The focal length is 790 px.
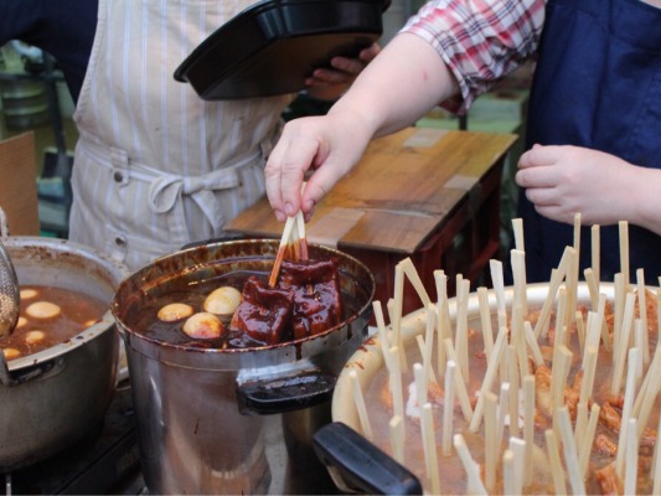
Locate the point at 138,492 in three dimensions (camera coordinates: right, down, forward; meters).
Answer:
(-0.30, 0.38, 1.25)

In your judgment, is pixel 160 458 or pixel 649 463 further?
pixel 160 458

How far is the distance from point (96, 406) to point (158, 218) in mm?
837

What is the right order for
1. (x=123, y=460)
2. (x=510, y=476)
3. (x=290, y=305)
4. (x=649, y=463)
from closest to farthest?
1. (x=510, y=476)
2. (x=649, y=463)
3. (x=290, y=305)
4. (x=123, y=460)

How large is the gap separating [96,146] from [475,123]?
76.0 inches

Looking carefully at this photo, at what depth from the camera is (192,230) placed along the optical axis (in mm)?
2026

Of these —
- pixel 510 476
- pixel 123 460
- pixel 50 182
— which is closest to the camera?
pixel 510 476

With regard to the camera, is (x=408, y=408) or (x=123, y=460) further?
(x=123, y=460)

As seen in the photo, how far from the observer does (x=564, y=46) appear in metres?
1.49

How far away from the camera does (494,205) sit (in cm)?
236

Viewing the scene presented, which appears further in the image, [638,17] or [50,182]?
[50,182]

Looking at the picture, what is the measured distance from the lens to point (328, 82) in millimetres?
1943

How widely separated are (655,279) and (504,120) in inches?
84.6

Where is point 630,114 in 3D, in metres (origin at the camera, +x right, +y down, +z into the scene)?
(0.53, -0.24, 1.40)

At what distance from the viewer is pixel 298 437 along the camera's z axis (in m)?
1.00

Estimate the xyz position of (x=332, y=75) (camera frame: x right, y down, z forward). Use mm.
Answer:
(6, -418, 1918)

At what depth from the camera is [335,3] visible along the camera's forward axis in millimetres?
1544

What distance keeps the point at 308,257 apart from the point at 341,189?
2.83 ft

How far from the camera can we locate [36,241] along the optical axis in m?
1.51

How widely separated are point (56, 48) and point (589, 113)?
130 cm

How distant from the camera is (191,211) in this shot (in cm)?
200

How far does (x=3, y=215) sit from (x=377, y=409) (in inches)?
37.7

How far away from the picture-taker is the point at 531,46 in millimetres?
1570
